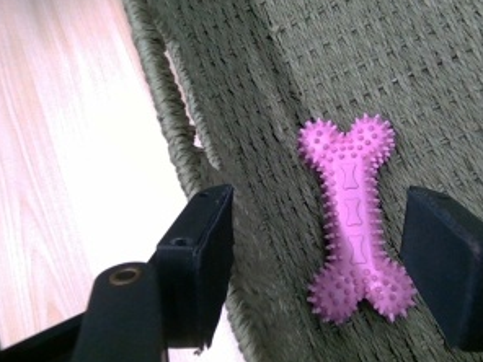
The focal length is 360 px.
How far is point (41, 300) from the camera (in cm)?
25.1
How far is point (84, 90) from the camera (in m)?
0.280
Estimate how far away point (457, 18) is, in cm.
23.8
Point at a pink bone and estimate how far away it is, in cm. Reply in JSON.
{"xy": [351, 219], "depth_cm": 19.3}
